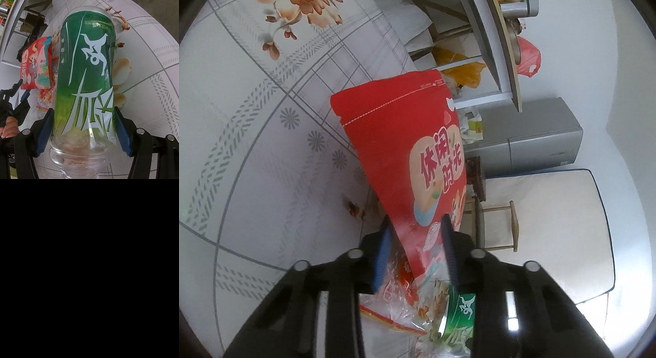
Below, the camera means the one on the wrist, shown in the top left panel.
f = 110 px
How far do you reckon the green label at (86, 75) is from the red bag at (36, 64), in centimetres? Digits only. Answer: 20.8
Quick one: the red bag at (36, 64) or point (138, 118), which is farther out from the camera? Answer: red bag at (36, 64)
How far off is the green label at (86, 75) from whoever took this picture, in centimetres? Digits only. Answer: 9.6
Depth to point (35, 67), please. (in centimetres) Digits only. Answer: 25.5
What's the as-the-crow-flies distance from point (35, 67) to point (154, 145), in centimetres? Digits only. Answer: 28.0
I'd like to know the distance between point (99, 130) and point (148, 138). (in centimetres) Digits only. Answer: 4.1
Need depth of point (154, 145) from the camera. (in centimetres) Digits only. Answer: 6.9
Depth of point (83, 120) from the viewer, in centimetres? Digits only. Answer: 9.1
